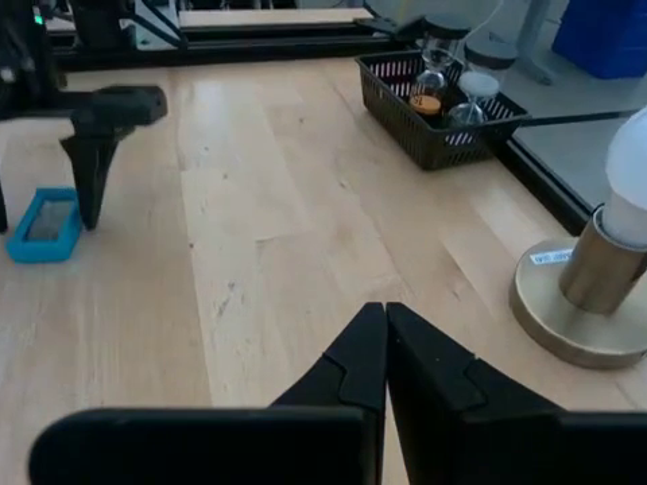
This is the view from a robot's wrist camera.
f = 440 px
Input: Could you estimate how far the spot at pixel (23, 421) is from the camera?
Output: 9.1 in.
Input: depth from camera for the spot at pixel (604, 82)
Output: 103.5 in.
Input: What's the depth of the spot at pixel (272, 50) in this frame?
Output: 21.5 in.
